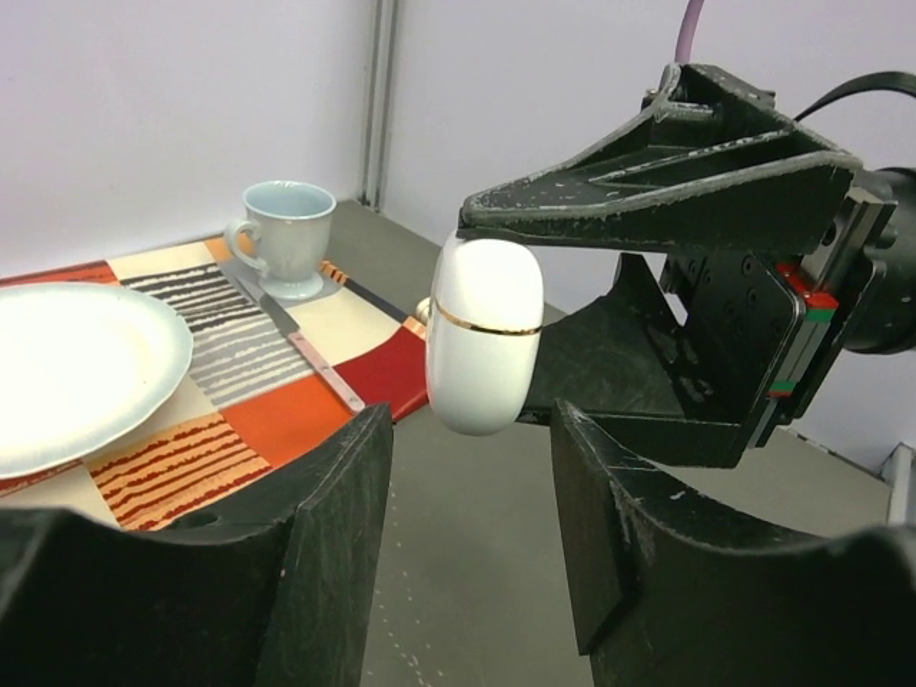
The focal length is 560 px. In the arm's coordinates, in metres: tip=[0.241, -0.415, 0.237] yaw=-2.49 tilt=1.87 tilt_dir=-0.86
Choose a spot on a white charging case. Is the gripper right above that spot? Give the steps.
White charging case: at (488, 282)
Going straight down, the gripper lands at: (469, 416)
Gap right in the picture ~ -0.004 m
Gap up in the picture ~ -0.015 m, ignoring height (the point only appears above the landing spot because of the viewpoint)
Picture right, in the arm's axes = (cos(yaw), sin(yaw)) = (cos(-2.49), sin(-2.49)) = (-0.795, -0.606)
Picture up, in the arm's axes = (-sin(yaw), cos(yaw)) = (0.606, -0.795)
Move = gap right * picture right + gap up * picture up = -0.004 * (-0.795, -0.606) + (-0.015) * (0.606, -0.795) = (-0.006, 0.014) m
Goal = tip + move = (0.241, -0.415) + (-0.006, 0.014) = (0.235, -0.401) m
Length of the move = sqrt((-0.006)**2 + 0.014**2) = 0.015 m
Lined up (within 0.02 m)? 0.015 < 0.02, so yes
